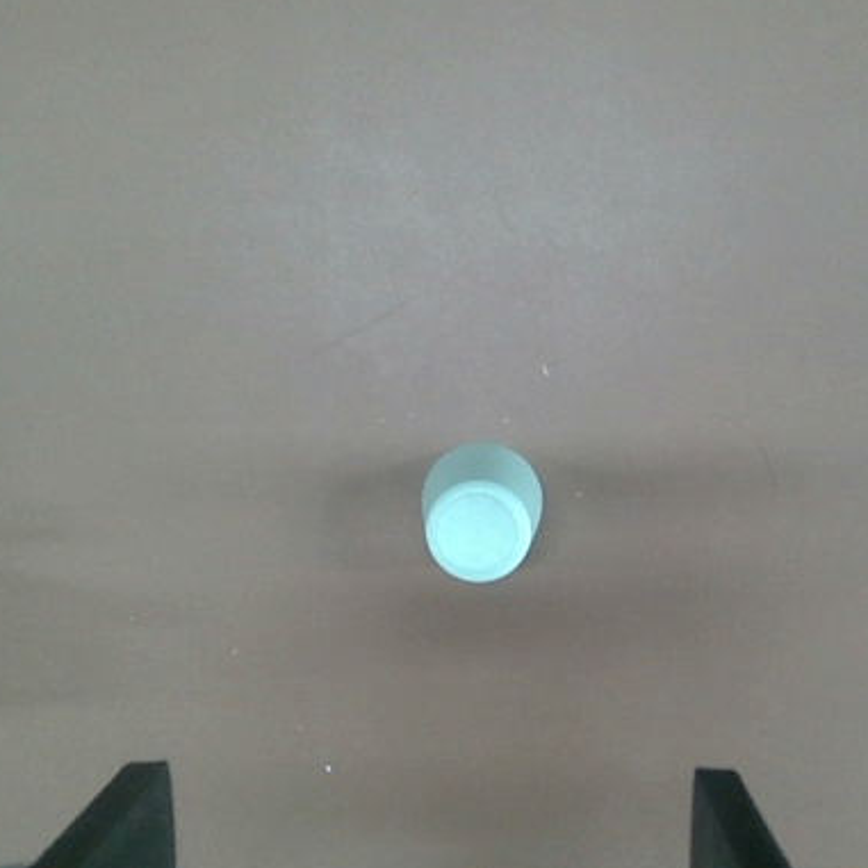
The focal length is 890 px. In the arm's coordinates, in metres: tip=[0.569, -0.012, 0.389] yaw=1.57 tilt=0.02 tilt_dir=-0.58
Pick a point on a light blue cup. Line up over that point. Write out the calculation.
Light blue cup: pixel (481, 488)
Where the gripper would land: (481, 503)
Gap right in the picture ≈ 0.000 m
Gap up in the picture ≈ 0.007 m
Picture right, in the arm's axes = (cos(yaw), sin(yaw)) = (cos(1.57), sin(1.57)) = (0.001, 1.000)
Picture up, in the arm's axes = (-sin(yaw), cos(yaw)) = (-1.000, 0.001)
Move = gap right × picture right + gap up × picture up = 0.000 × (0.001, 1.000) + 0.007 × (-1.000, 0.001) = (-0.007, 0.000) m
Target = tip + move = (0.569, -0.012) + (-0.007, 0.000) = (0.562, -0.012) m
Length of the move = √((-0.007)² + 0.000²) = 0.007 m
Lined up before moving (within 0.02 m)? 0.007 < 0.02, so yes
